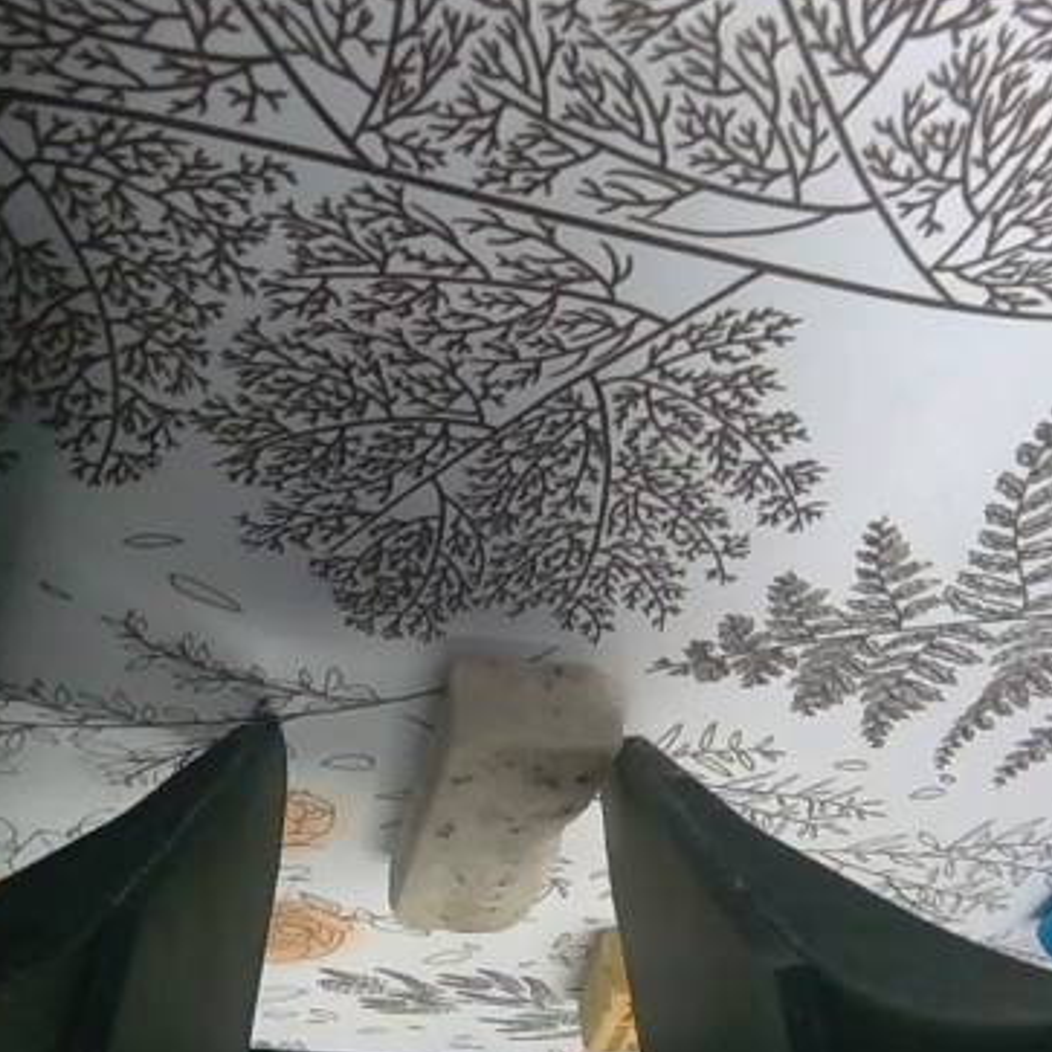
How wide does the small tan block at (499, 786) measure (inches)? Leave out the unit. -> 0.8
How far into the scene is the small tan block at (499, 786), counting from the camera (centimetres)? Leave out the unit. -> 14.0
